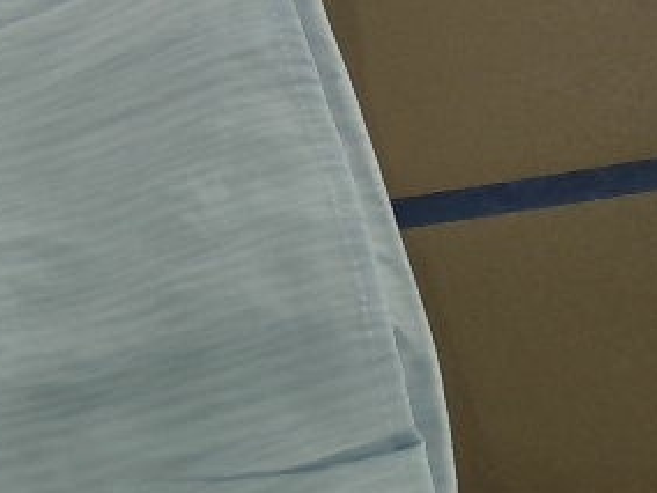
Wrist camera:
### The surface at (209, 38) and the surface at (338, 290): which of them is farther from the lens?
The surface at (209, 38).

### Does the surface at (542, 72) sit beyond the 60 centimeters mark from the camera? Return a boolean.
False

### what is distance of the surface at (232, 271) to the camera
Approximately 31.3 centimeters.

